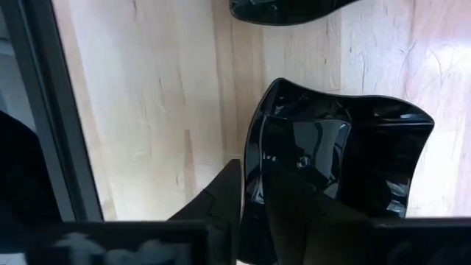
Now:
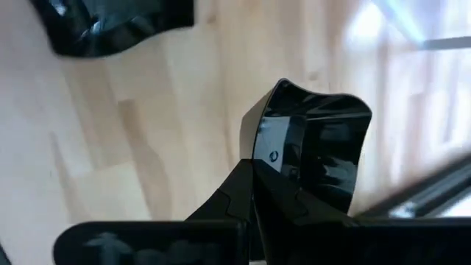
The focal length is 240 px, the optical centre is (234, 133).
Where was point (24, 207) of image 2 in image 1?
[143, 214]
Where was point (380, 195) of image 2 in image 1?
out of view
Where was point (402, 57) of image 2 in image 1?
out of view
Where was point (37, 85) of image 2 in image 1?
[184, 63]
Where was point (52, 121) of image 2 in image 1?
[191, 111]
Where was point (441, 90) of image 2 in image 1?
out of view
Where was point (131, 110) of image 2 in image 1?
hidden
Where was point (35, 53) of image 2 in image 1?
[190, 21]
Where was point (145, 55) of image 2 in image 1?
[316, 34]
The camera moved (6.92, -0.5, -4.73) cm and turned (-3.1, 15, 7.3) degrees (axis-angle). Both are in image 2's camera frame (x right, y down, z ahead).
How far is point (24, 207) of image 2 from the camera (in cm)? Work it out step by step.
Same point in image 1: (143, 214)
Lens distortion: small
Corrected for the turn = (143, 214) rotated by (3.1, -15, -7.3) degrees = (77, 227)
Shift in x = 77 - 24 = 53 px
Pixels from centre = 77 - 234 = -157 px
Depth = (focal length · move right - pixels from centre · move ahead) / shift = (240 · 6.92 - (-157) · (-4.73)) / 53 = (1660.8 - 742.61) / 53 = 918.19 / 53 = 17.3 cm
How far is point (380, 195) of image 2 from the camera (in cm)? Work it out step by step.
Same point in image 1: out of view, so can't triangulate
Depth by eye ≈ 35.6 cm
